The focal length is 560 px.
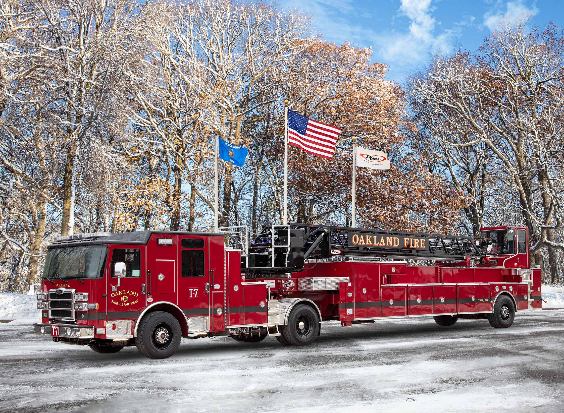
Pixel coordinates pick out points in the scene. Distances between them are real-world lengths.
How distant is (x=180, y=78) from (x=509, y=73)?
20455 millimetres

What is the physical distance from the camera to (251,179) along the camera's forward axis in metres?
37.4

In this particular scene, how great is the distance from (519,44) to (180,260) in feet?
102

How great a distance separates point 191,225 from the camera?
29531 millimetres

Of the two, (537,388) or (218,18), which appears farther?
(218,18)

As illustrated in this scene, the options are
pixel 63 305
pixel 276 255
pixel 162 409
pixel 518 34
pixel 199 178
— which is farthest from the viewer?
pixel 518 34

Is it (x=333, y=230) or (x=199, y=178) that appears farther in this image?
(x=199, y=178)

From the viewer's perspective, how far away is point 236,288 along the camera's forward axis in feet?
42.1

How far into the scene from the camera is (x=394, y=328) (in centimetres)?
1870

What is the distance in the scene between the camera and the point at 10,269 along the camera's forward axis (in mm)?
34938

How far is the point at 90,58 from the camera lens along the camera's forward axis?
976 inches

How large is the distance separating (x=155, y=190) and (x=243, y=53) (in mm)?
10089

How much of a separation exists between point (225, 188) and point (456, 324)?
50.5 feet

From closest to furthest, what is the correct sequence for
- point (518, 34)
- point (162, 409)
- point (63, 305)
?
point (162, 409) < point (63, 305) < point (518, 34)

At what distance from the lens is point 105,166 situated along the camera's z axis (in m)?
25.3

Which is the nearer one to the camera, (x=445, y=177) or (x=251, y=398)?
(x=251, y=398)

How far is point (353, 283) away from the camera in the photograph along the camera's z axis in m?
14.7

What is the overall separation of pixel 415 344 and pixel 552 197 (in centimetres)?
2245

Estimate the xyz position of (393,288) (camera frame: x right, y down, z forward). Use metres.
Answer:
(3.08, 2.28, 15.60)

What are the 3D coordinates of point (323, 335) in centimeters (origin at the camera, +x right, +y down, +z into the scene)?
(123, 381, 1659)

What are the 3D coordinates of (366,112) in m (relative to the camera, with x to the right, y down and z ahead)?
(4.82, -5.33, 32.09)

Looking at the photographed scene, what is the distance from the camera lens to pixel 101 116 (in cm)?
2548

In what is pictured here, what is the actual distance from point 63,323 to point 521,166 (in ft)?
107
